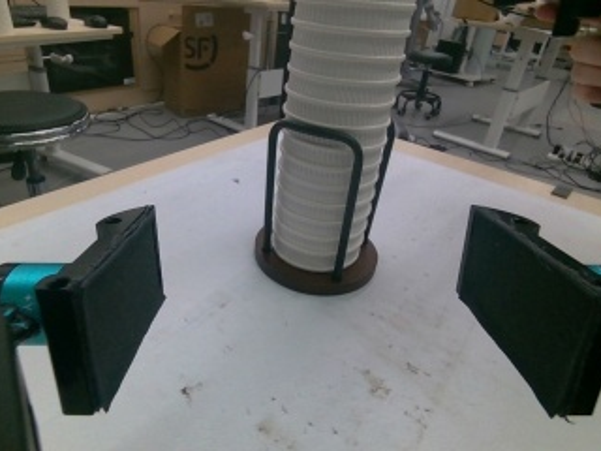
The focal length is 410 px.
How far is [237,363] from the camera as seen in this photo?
26.1 centimetres

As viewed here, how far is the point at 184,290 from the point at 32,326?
0.839ft

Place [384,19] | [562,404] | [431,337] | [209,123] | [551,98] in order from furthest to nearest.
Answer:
[551,98] → [209,123] → [431,337] → [384,19] → [562,404]

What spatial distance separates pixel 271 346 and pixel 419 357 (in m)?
0.102

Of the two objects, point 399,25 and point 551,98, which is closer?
point 399,25

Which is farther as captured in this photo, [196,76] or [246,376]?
[196,76]

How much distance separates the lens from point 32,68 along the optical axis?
5.251 ft

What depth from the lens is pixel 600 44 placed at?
1.107 feet

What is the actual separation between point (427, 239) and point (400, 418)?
8.39 inches

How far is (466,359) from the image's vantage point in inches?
11.35

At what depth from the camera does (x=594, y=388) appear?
0.225ft

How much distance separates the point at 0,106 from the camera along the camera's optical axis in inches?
37.62

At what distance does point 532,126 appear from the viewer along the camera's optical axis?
333.1 cm

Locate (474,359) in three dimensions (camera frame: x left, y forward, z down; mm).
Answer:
(-120, 289, 93)

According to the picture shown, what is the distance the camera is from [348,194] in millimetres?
289

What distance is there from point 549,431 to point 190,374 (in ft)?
0.711

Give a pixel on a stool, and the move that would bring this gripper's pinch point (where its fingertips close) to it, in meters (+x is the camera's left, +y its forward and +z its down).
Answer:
(15, 119), offset (0.665, 0.788, -0.255)

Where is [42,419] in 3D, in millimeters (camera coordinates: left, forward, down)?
(141, 212, 106)
